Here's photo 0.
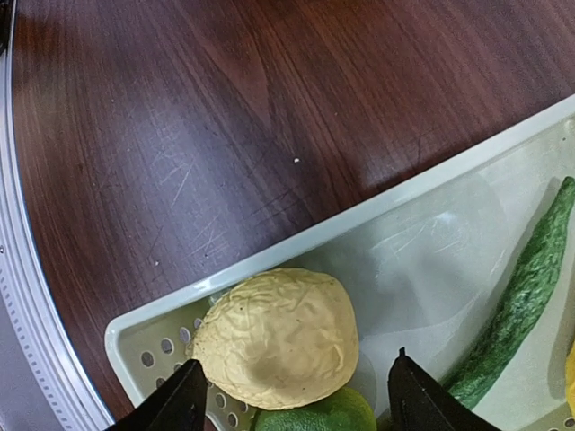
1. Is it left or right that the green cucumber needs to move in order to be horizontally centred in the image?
left
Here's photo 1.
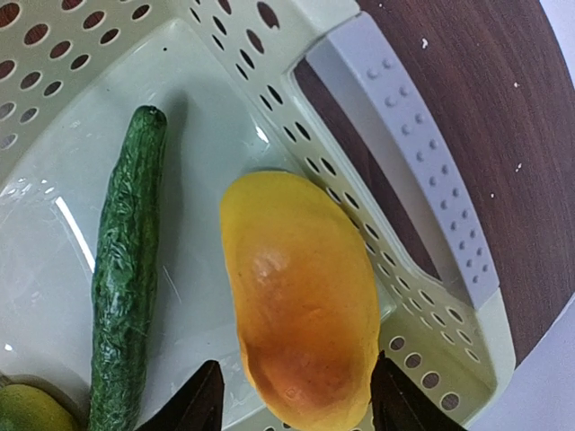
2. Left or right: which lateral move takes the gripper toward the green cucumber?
left
